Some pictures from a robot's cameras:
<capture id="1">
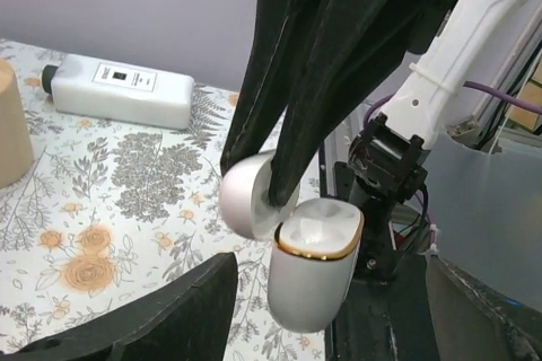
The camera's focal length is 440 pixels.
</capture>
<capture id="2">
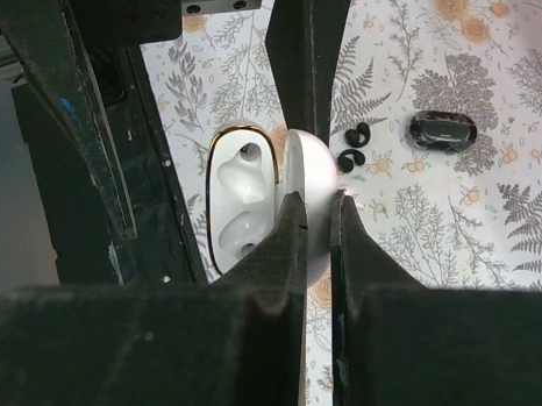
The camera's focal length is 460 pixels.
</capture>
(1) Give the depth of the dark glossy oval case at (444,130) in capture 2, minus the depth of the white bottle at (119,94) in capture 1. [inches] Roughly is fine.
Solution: -4 inches
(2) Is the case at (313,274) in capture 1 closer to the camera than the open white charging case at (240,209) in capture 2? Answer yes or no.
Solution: yes
